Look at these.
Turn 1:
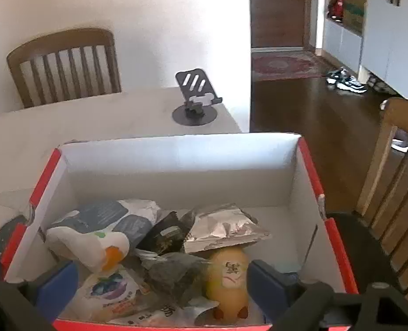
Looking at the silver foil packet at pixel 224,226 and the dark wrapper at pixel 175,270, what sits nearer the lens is the dark wrapper.
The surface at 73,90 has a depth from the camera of 1.28 m.
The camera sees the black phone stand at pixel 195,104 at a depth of 0.55 m.
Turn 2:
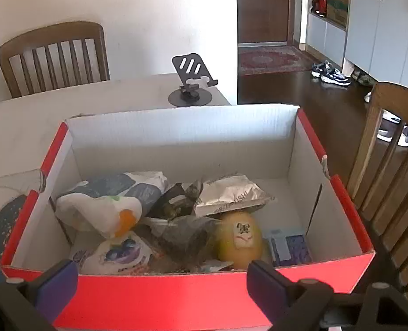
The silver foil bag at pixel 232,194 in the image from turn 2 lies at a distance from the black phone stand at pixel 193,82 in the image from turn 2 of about 0.29 m.
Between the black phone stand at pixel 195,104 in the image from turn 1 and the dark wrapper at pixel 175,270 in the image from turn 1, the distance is 0.33 m.
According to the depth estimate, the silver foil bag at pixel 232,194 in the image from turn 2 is 0.34 m from the camera.
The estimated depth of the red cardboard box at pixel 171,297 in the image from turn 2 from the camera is 0.22 m.
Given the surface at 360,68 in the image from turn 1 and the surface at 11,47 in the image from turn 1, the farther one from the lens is the surface at 360,68 in the image from turn 1.
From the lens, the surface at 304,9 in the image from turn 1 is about 2.79 m away.
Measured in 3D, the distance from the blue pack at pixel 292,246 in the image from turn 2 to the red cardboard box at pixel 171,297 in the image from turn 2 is 0.16 m.
